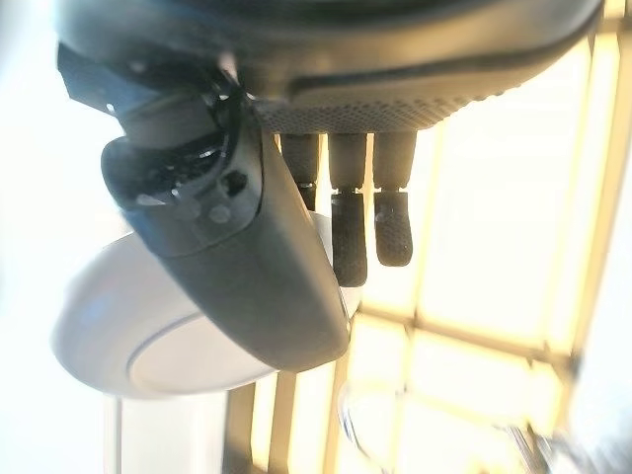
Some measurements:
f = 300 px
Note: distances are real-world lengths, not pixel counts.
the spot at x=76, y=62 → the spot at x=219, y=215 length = 30 mm
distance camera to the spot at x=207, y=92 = 48 mm
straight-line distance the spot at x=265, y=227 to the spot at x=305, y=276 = 17 mm
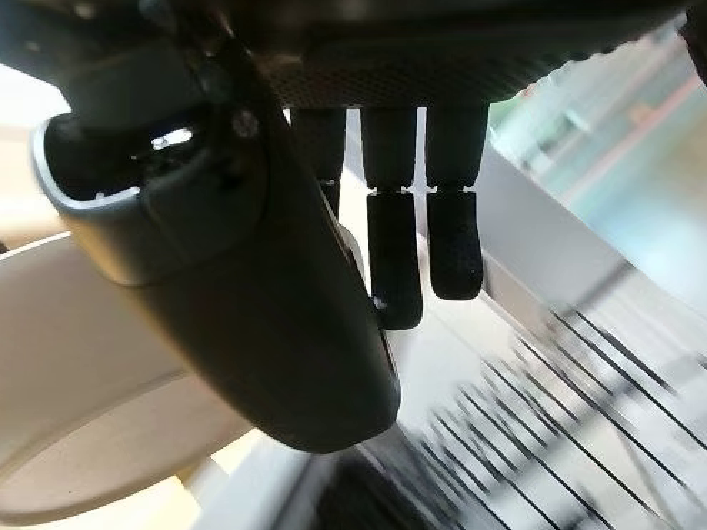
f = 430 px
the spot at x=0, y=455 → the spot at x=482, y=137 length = 181 mm
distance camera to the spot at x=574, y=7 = 50 mm
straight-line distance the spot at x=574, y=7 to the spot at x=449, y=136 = 73 mm
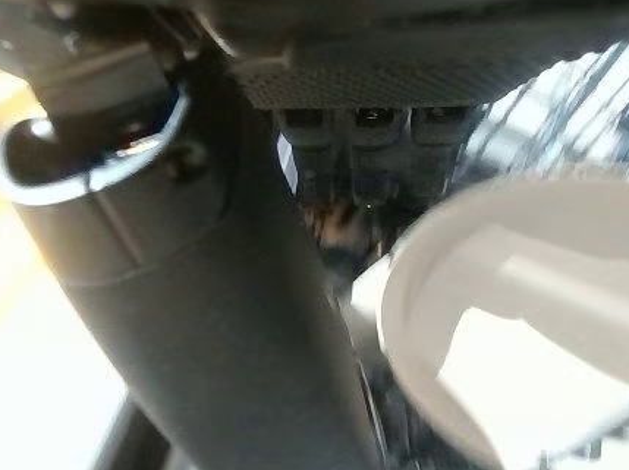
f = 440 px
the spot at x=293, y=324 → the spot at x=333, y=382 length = 17 mm
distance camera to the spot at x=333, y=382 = 78 mm
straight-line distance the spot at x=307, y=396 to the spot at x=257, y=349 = 16 mm
